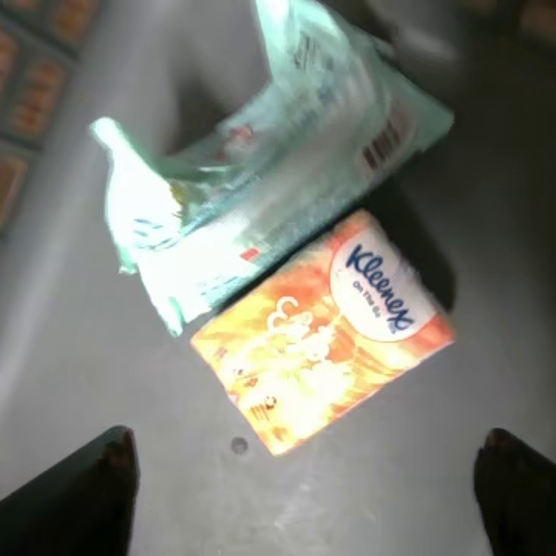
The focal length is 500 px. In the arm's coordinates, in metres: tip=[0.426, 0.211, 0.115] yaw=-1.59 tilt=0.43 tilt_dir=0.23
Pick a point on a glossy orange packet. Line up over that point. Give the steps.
Glossy orange packet: at (339, 323)
Spot straight below the gripper: (323, 378)
Gap right in the picture: about 0.005 m
Gap up in the picture: about 0.018 m
Picture right, in the arm's axes = (cos(yaw), sin(yaw)) = (cos(-1.59), sin(-1.59)) = (-0.019, -1.000)
Picture up, in the arm's axes = (-sin(yaw), cos(yaw)) = (1.000, -0.019)
Move = gap right * picture right + gap up * picture up = 0.005 * (-0.019, -1.000) + 0.018 * (1.000, -0.019) = (0.018, -0.005) m
Goal = tip + move = (0.426, 0.211) + (0.018, -0.005) = (0.444, 0.206) m
Length of the move = sqrt(0.018^2 + (-0.005)^2) = 0.019 m
Lined up already (within 0.02 m)? 0.019 < 0.02, so yes
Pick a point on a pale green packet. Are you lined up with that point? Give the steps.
Pale green packet: at (212, 209)
Spot straight below the gripper: (323, 378)
Gap right in the picture: about -0.033 m
Gap up in the picture: about 0.052 m
Picture right, in the arm's axes = (cos(yaw), sin(yaw)) = (cos(-1.59), sin(-1.59)) = (-0.019, -1.000)
Picture up, in the arm's axes = (-sin(yaw), cos(yaw)) = (1.000, -0.019)
Move = gap right * picture right + gap up * picture up = -0.033 * (-0.019, -1.000) + 0.052 * (1.000, -0.019) = (0.053, 0.032) m
Goal = tip + move = (0.426, 0.211) + (0.053, 0.032) = (0.479, 0.243) m
Length of the move = sqrt(0.053^2 + 0.032^2) = 0.062 m
Lined up (within 0.02 m)? 0.062 >= 0.02, so no
